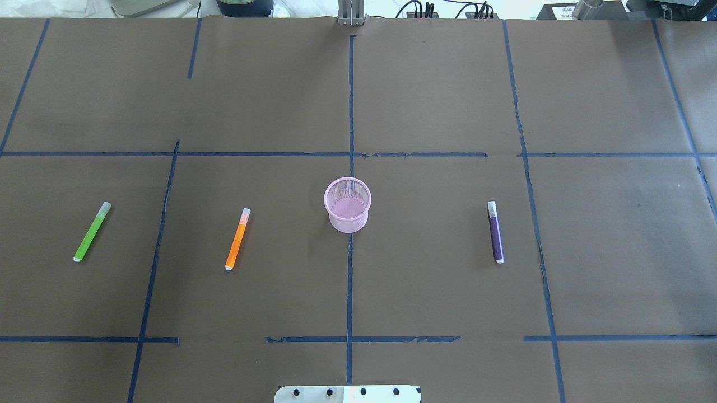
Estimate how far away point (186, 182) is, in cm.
86.7
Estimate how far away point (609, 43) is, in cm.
102.1
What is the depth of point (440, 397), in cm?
71.9
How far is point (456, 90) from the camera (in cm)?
96.9
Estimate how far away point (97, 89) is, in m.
0.949
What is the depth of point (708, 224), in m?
0.848
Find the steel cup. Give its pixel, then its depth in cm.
(582, 10), 107.7 cm
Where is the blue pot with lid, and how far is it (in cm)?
(236, 8), 109.9 cm
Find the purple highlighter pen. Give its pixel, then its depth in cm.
(496, 238), 82.4 cm
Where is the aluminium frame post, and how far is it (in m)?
(350, 12), 0.990 m
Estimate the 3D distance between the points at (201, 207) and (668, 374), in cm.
98.6
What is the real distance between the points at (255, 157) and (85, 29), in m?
0.604
